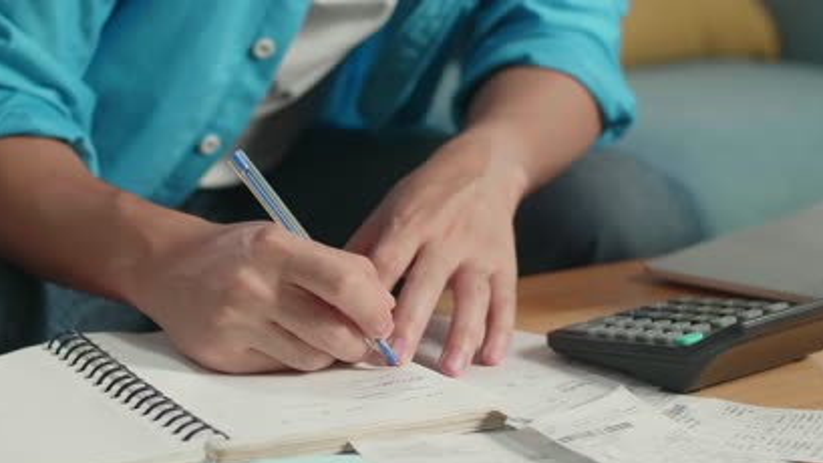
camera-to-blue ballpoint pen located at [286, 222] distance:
1011 mm.
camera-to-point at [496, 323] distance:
1060 mm.
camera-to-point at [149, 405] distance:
932 mm.
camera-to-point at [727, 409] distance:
965 mm.
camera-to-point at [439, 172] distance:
1132 mm.
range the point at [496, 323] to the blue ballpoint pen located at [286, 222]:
125 mm.
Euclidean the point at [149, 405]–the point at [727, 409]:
264 mm.
